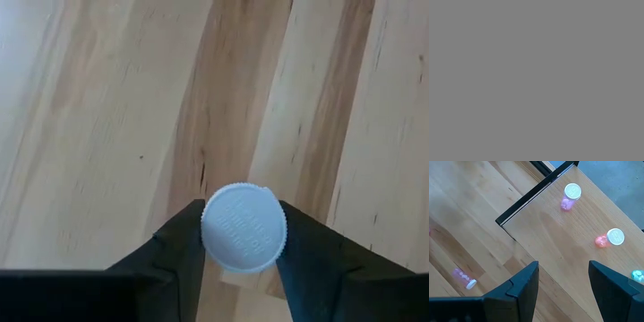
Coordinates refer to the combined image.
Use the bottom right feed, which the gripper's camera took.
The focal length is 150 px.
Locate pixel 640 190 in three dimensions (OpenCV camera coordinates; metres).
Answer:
(1.051, -0.515, 1.350)

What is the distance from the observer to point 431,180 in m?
0.462

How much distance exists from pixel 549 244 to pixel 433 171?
43.8cm

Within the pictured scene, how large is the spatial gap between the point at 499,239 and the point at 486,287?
0.137 metres

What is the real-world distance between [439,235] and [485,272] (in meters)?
0.165

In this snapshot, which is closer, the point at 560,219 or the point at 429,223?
the point at 560,219

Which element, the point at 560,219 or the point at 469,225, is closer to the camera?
the point at 560,219

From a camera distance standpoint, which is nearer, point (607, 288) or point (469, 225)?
point (607, 288)

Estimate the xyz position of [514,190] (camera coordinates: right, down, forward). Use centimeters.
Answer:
(-6.6, -15.7, 45.5)

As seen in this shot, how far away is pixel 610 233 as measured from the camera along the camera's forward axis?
213 mm

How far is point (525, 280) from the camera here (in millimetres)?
74

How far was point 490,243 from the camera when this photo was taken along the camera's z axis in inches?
16.88

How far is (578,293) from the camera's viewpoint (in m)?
0.259

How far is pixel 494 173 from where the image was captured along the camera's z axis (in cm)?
46.4

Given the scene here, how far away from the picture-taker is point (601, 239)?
0.865ft

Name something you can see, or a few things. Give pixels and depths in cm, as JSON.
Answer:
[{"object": "shelf", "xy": [554, 237], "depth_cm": 27.7}, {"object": "pink bottle", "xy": [569, 195], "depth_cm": 22.4}]

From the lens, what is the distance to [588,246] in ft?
0.896

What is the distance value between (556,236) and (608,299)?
0.207 metres
